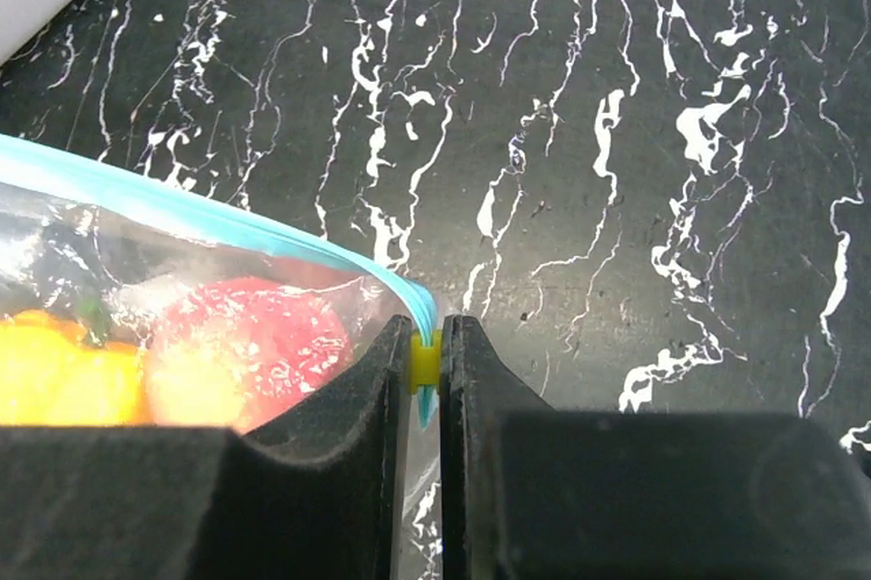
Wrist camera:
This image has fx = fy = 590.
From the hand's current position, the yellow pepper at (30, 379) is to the left.
